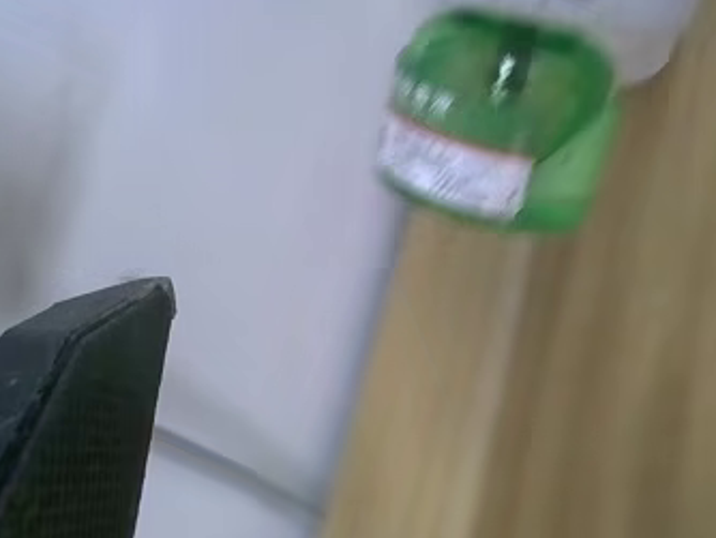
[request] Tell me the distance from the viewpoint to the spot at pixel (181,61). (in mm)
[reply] 242
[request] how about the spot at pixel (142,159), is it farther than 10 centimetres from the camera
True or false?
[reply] True
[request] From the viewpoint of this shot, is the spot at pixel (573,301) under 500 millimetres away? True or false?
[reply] True
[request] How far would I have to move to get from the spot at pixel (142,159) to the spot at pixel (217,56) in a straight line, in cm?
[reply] 4.4
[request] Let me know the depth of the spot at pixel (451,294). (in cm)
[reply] 29.4
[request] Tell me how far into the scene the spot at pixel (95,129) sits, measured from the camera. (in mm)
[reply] 219
